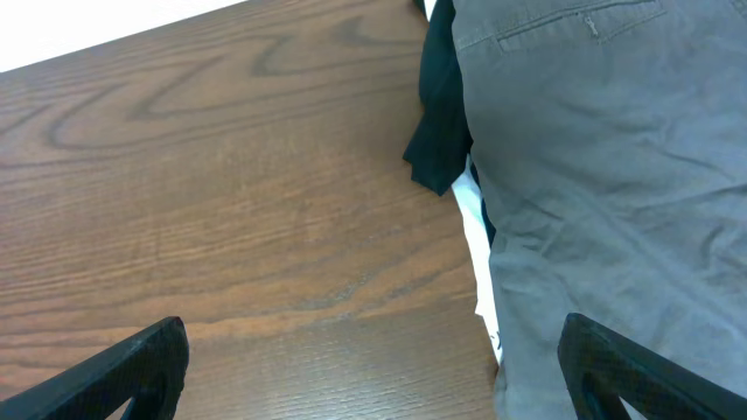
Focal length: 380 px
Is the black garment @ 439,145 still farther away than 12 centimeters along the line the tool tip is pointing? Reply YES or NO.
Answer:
YES
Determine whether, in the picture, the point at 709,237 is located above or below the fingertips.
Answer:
above
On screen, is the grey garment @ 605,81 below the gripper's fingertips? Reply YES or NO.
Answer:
NO
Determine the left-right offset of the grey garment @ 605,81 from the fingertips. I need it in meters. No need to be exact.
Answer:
0.16 meters right
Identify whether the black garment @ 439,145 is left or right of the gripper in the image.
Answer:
right
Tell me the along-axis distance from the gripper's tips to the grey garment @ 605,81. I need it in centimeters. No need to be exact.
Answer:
approximately 21 centimeters
